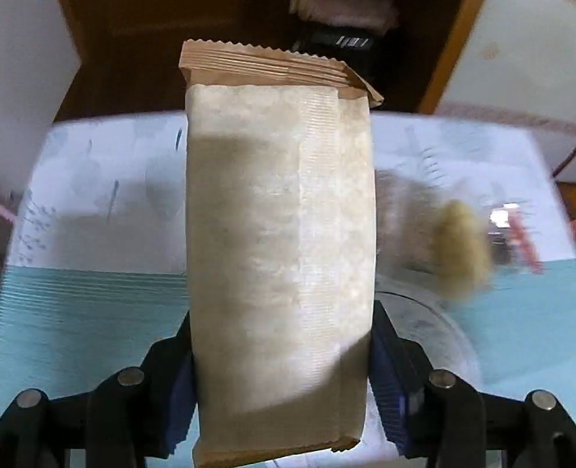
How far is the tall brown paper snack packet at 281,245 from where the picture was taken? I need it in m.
I'd estimate 0.091 m.
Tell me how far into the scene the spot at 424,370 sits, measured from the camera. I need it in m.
I'd estimate 0.081 m.
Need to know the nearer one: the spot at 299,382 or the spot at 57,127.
Looks like the spot at 299,382.
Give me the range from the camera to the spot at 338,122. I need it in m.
Estimated at 0.096 m.
